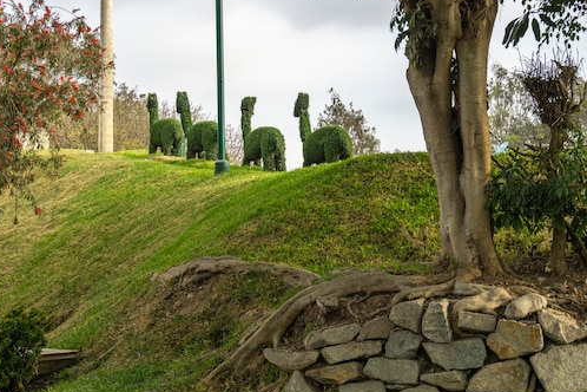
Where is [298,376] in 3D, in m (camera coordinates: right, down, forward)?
(0.05, 1.58, 6.39)

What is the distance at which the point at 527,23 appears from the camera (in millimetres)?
7609

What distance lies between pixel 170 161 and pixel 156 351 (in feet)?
49.2

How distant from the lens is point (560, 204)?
241 inches

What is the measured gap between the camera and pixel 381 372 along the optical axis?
605 cm

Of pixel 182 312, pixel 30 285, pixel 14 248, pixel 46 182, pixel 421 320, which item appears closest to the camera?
pixel 421 320

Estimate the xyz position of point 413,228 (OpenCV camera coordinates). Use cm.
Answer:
(163, 44, 988)

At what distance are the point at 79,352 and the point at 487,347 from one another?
228 inches

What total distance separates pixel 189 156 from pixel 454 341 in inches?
695

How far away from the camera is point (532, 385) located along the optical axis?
18.5ft

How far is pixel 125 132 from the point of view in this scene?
41872 millimetres

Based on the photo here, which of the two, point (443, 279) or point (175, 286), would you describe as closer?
point (443, 279)

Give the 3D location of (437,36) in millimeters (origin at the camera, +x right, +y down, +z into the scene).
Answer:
(1364, -1508, 6902)

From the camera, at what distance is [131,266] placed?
42.6 feet

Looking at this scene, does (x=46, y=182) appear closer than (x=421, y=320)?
No

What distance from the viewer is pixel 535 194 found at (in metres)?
6.29

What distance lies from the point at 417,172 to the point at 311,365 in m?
5.63

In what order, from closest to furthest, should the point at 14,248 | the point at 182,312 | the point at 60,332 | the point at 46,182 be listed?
the point at 182,312, the point at 60,332, the point at 14,248, the point at 46,182

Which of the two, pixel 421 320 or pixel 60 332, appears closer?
pixel 421 320

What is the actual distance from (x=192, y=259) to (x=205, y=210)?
146 inches

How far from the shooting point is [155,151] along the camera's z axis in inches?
1011

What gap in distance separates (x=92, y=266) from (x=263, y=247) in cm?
546

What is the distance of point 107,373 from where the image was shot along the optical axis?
820 centimetres
